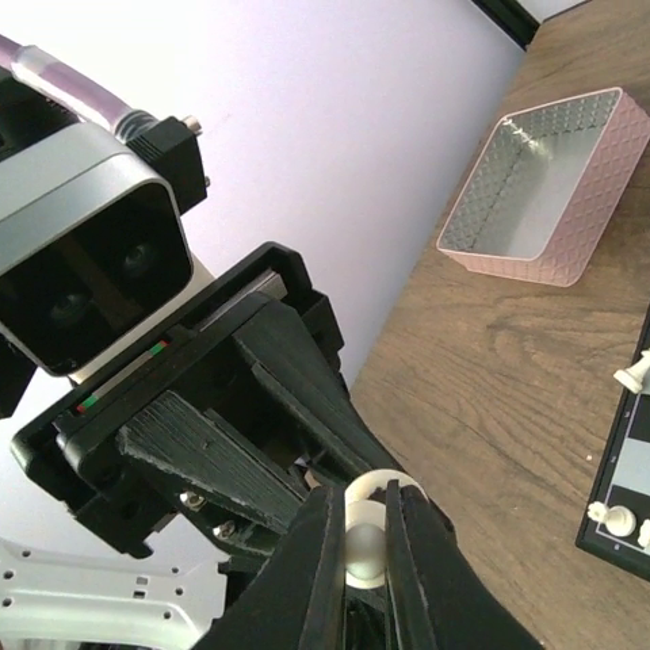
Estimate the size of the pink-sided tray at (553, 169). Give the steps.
True size: about 18.7 cm
Edges: (500, 275), (591, 92)
Size in pixels = sqrt((591 - 500)^2 + (275 - 92)^2) = 204 px
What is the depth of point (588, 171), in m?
0.441
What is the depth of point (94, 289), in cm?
11.3
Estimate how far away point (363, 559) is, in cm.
9.7
